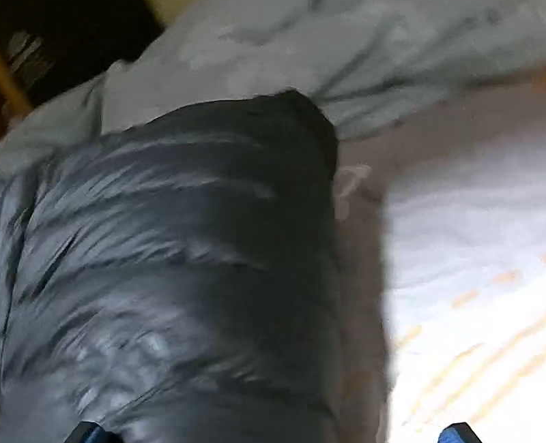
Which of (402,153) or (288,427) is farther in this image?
(402,153)

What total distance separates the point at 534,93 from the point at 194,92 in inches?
18.19

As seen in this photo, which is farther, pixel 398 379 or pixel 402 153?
pixel 402 153

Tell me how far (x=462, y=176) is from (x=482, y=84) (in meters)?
0.23

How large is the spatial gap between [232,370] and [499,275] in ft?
0.48

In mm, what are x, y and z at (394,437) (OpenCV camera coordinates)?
(48, 82, 143)

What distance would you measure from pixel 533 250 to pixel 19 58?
136.6cm

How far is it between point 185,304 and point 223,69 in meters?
0.55

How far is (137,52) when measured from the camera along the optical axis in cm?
105.2

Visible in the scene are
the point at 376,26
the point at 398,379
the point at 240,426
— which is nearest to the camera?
the point at 240,426

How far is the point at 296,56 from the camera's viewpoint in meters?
0.51

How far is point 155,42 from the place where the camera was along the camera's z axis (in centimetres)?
76.7

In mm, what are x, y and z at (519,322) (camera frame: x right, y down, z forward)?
(107, 39, 156)

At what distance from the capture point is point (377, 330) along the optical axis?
20.0cm

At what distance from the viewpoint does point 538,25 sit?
0.37 m

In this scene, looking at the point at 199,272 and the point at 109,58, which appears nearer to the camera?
the point at 199,272

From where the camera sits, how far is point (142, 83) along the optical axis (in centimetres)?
72.0

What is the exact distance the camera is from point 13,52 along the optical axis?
3.439 feet

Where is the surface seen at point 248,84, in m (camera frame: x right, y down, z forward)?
(-0.032, -0.187, 0.548)

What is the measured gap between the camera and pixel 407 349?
7.04 inches

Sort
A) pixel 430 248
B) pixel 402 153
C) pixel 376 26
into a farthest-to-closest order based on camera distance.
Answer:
pixel 376 26 > pixel 402 153 > pixel 430 248

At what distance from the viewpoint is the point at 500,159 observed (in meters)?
0.28

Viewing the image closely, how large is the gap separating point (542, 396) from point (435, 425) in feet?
0.14
